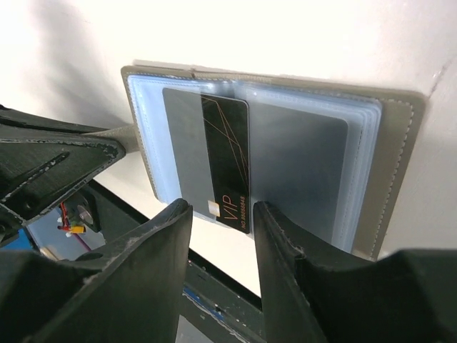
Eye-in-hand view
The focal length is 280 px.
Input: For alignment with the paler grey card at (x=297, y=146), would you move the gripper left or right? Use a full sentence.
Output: Aligning the TCP with the paler grey card at (x=297, y=146) requires a shift to the right.
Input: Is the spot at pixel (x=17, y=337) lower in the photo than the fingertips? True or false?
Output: True.
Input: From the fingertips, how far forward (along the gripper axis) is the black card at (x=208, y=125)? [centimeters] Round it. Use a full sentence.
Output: Only counting the approach direction, the black card at (x=208, y=125) is forward of the fingertip plane by 3 cm.
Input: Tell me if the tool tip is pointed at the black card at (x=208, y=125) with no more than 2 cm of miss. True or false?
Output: false
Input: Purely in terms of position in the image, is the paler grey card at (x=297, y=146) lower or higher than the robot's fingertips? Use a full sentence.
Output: The paler grey card at (x=297, y=146) is higher in the image.
